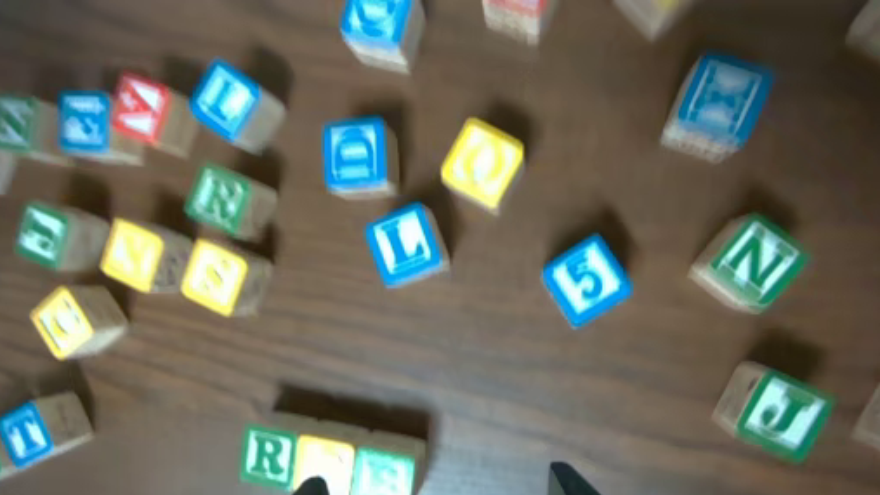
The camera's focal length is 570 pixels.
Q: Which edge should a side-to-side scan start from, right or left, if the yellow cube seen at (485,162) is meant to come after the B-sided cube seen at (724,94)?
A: Right
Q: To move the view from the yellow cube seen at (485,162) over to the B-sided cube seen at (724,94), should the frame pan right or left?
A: Right
